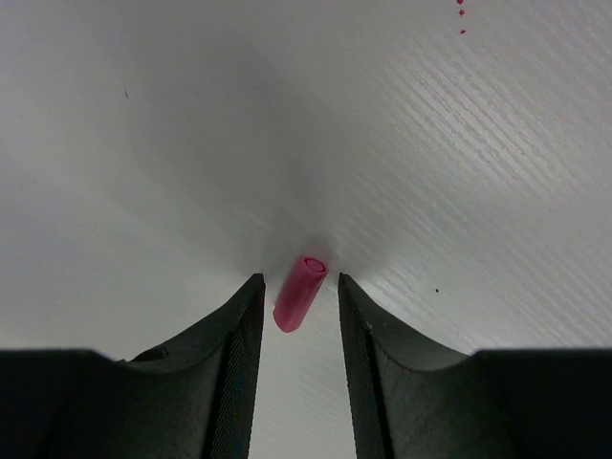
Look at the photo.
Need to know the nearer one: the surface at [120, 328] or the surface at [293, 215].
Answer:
The surface at [293, 215]
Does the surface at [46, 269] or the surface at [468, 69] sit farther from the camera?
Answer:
The surface at [46, 269]
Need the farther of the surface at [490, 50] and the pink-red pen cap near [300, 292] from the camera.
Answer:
The pink-red pen cap near [300, 292]
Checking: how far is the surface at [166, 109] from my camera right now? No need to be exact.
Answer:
0.13 meters
